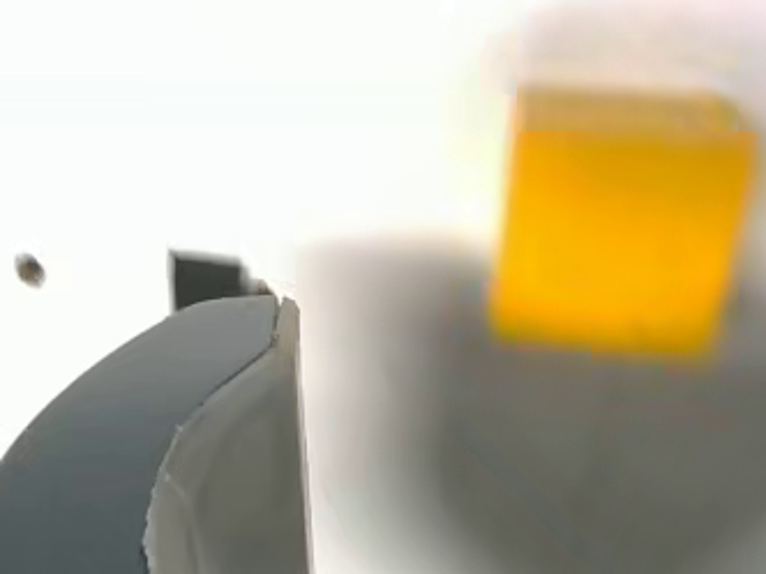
Input: Width of the yellow cube greater than 1 inch?
Output: yes
Input: please estimate depth for the yellow cube
Output: around 6.2 inches
Input: Can you measure the strip at x=211, y=273 to the yellow cube at x=626, y=220?
Output: around 4.1 inches
